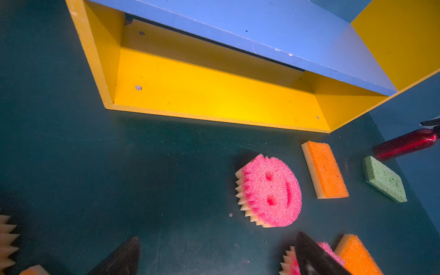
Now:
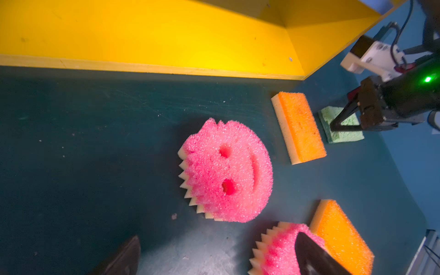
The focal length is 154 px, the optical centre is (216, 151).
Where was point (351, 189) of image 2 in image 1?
[377, 234]
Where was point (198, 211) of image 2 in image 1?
[246, 215]
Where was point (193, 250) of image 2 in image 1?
[242, 242]
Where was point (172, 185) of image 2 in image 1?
[230, 194]
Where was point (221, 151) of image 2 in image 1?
[266, 176]
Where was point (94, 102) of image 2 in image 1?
[193, 136]
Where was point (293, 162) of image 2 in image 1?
[319, 197]
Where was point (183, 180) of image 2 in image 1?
[237, 192]
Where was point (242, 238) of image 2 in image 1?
[275, 244]
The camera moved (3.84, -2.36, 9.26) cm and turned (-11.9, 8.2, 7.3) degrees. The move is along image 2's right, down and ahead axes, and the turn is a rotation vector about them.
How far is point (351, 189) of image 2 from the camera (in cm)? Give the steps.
In image 1: (377, 234)
Lens distortion: small, but non-square pixels can throw off triangulation
Depth by eye ≈ 31.0 cm
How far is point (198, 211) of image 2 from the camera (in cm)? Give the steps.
In image 1: (246, 215)
Lens distortion: small, but non-square pixels can throw off triangulation
Depth by eye ≈ 16.3 cm
